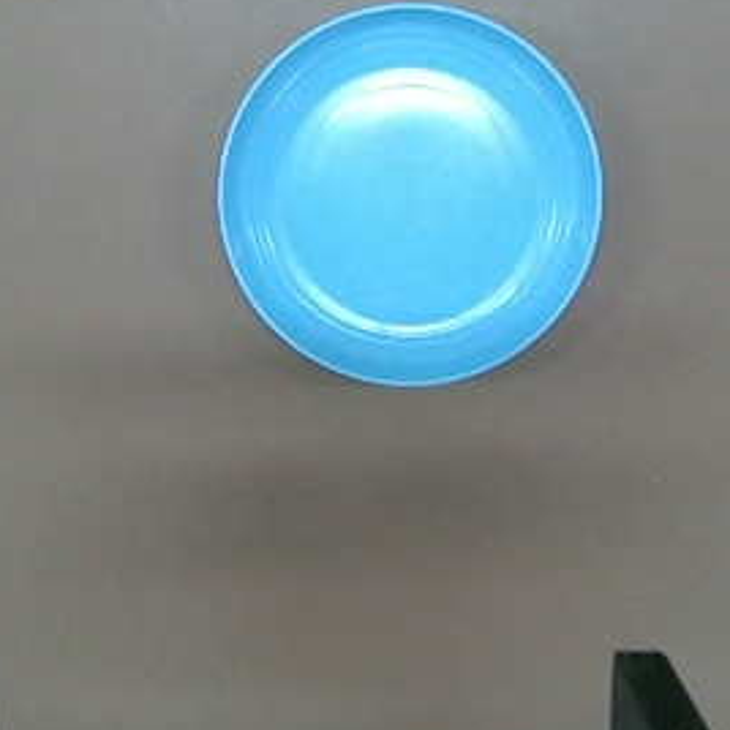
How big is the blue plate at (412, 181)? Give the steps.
Actual size: about 19.7 cm
Edge pixels: (219, 196), (600, 196)
Size in the image = 600 - 219 = 381 px
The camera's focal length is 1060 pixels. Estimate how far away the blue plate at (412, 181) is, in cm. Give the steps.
Depth = focal length * actual size / size in the image = 1060 * 19.7 / 381 = 54.8 cm
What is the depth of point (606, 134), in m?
0.56
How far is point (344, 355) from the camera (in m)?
0.56
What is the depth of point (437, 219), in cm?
56.3
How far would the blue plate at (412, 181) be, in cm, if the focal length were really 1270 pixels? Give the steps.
Depth = focal length * actual size / size in the image = 1270 * 19.7 / 381 = 65.7 cm
